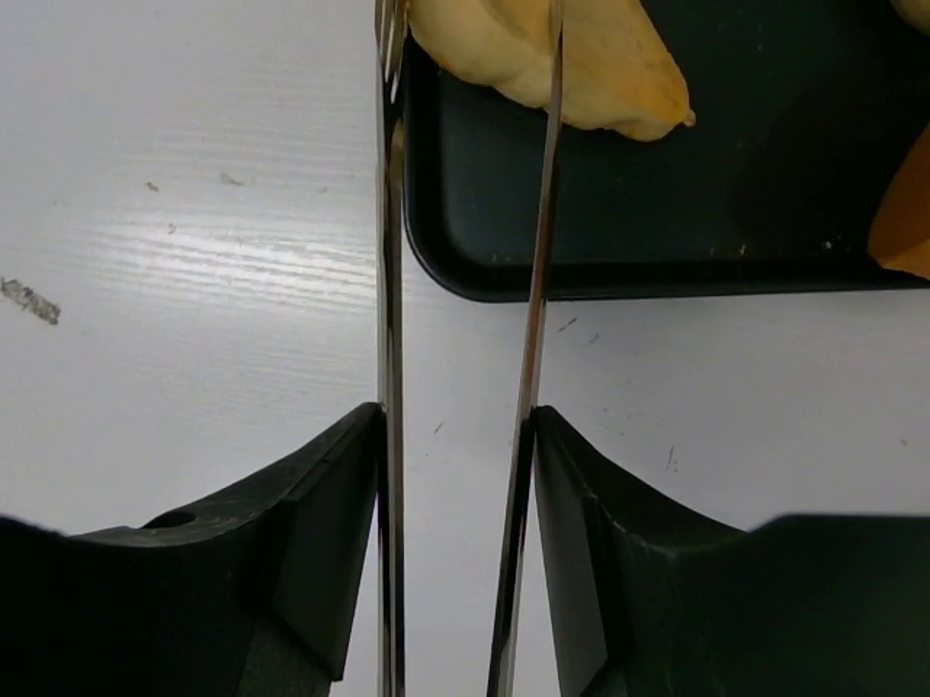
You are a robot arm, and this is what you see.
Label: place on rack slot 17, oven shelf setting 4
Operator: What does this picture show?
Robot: It shows a gripper with metal prongs reaching over a black tray of bread-like items on a white table.
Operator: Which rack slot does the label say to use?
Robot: Slot 17
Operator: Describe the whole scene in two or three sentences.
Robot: A dark tray holding golden-brown items that look like bread sits on a white surface with a few marks and scuffs. Two black gripper fingers with long, thin metal prongs reach up from the bottom of the view. The prongs extend over the edge of the tray and one of the bread-like pieces.
Operator: How far off is the golden bread at (596, 58) from the hand's fingertips in centimetres?
Robot: 15.0
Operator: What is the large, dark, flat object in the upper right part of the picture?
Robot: A black tray
